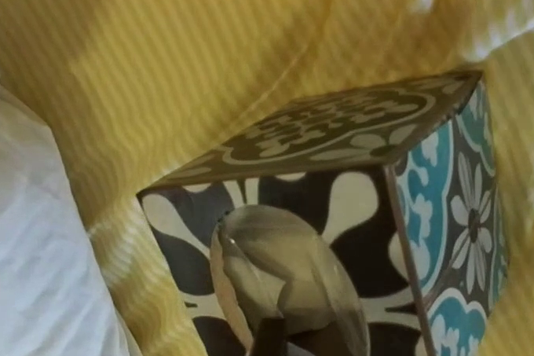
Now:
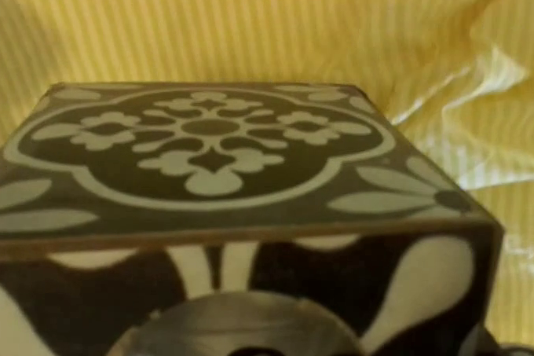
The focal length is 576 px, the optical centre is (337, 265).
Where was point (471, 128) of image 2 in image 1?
out of view
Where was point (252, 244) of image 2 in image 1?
moved
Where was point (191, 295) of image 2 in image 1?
moved
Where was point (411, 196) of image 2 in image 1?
moved
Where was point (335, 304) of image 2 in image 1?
moved
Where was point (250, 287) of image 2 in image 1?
moved
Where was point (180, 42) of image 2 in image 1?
out of view
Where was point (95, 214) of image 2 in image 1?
moved
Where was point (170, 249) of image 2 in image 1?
moved
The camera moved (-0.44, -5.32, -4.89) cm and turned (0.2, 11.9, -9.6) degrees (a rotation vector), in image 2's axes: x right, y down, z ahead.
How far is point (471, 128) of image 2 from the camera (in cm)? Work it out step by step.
Same point in image 1: out of view, so can't triangulate
Depth: about 28.9 cm
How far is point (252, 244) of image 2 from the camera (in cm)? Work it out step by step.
Same point in image 1: it moved, so can't triangulate
Depth: about 11.2 cm
